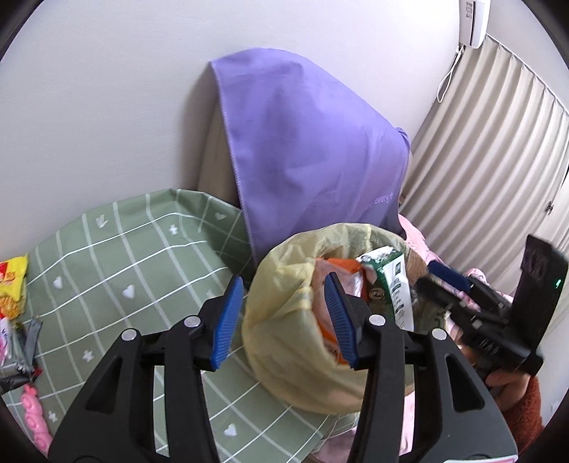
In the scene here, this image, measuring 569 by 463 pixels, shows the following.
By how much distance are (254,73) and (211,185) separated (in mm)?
166

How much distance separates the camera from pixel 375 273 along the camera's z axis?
0.679 ft

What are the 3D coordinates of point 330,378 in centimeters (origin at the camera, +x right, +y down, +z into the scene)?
(4.4, 13.6, 16.0)

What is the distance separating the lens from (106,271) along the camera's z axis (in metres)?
0.18

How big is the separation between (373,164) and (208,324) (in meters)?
0.46

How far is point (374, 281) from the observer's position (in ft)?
0.69

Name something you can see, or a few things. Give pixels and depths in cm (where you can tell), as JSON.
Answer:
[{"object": "silver-grey wrapper", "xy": [32, 344]}, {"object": "yellow-lined trash bag", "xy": [284, 320], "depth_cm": 20.6}, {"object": "yellow snack packet", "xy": [12, 284]}, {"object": "green checked cloth", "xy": [142, 256], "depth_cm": 21.4}]

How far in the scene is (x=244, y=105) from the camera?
236 mm

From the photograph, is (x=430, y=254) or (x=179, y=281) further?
(x=430, y=254)

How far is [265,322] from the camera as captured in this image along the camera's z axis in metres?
0.22

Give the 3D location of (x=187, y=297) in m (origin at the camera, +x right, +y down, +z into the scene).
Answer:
(-0.108, 0.079, 0.225)

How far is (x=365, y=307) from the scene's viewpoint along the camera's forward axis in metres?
0.09

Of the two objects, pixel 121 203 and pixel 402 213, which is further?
pixel 402 213

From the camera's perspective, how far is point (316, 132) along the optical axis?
0.28 m

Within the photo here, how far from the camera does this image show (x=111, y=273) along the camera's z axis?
0.19m

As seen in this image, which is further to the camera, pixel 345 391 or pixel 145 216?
pixel 145 216

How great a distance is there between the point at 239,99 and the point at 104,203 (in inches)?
8.85

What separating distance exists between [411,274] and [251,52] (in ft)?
1.21
